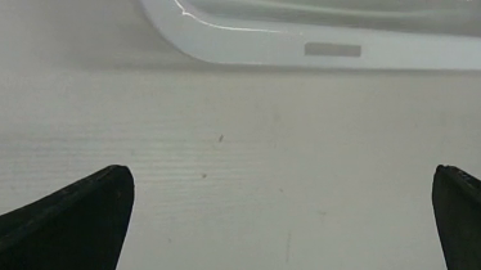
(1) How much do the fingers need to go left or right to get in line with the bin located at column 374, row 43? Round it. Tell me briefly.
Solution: Should be 2 inches right.
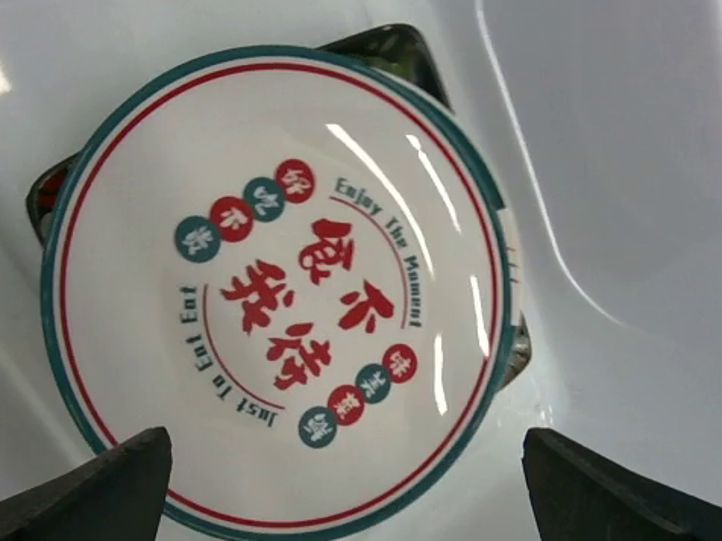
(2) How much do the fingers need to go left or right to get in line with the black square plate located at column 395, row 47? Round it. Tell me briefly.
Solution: Should be 1 inch right.
